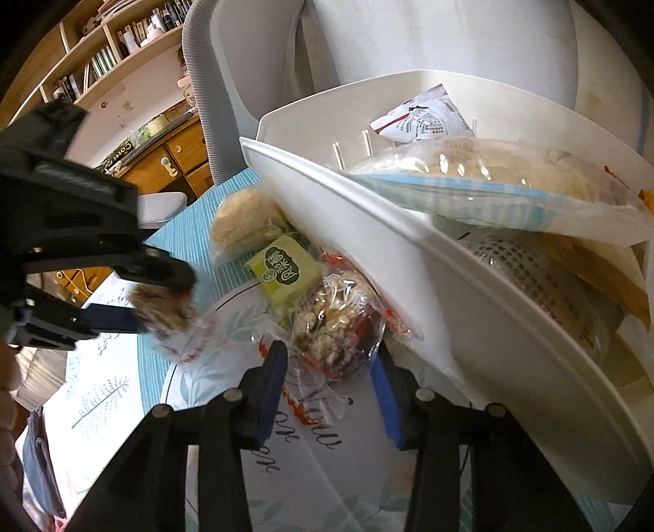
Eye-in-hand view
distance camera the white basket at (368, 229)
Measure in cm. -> 7.9 centimeters
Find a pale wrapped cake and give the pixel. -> (245, 225)
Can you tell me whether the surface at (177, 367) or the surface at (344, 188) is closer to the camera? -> the surface at (344, 188)
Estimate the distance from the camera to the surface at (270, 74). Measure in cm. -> 36.5 centimeters
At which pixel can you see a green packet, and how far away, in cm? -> (286, 270), 16.3 centimeters
